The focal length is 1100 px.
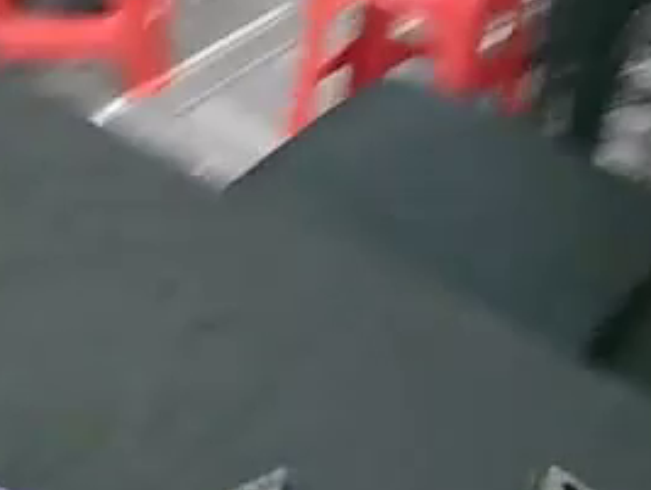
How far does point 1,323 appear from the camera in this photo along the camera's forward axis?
521 millimetres

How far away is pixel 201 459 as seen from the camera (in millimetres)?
465

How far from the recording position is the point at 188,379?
496mm

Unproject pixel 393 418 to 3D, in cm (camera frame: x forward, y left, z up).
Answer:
(47.9, -3.0, -7.6)

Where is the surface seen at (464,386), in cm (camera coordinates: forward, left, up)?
(49.1, -6.3, -6.4)

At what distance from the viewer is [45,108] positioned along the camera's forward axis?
0.629m

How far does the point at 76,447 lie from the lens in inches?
18.57

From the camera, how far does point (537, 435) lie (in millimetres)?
472

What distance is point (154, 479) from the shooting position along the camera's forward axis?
460 millimetres

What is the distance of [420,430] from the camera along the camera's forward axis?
0.474 m

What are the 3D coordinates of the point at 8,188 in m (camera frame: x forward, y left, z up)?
(0.584, 0.161, 0.028)

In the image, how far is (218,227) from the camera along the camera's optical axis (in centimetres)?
56.3
